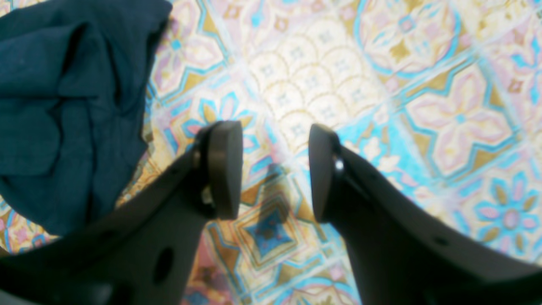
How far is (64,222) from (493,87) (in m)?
0.374

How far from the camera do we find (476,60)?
7.55 inches

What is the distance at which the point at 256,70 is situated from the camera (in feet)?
0.653

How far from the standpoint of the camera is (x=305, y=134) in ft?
0.638

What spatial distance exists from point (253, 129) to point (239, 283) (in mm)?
128

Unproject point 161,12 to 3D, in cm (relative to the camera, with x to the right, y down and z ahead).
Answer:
(-9.4, -12.0, 19.8)

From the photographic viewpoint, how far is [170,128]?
0.200 meters

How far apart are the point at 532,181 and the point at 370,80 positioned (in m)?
0.156

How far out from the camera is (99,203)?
7.61 inches

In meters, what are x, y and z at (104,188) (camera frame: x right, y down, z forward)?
(-0.140, 0.030, 0.194)

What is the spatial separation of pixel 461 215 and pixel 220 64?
23.6cm

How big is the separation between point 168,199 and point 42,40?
0.215 metres

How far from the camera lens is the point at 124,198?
7.87 inches

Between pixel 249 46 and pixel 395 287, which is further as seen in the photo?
pixel 249 46

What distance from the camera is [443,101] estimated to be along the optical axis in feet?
0.626

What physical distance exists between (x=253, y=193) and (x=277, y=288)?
80 millimetres

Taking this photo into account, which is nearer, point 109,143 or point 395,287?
point 395,287

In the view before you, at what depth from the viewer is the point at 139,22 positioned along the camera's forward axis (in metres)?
0.192

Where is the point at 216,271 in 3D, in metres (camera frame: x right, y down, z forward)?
(-0.045, 0.098, 0.192)

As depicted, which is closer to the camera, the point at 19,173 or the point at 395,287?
the point at 395,287

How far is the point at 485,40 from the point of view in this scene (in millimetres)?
192
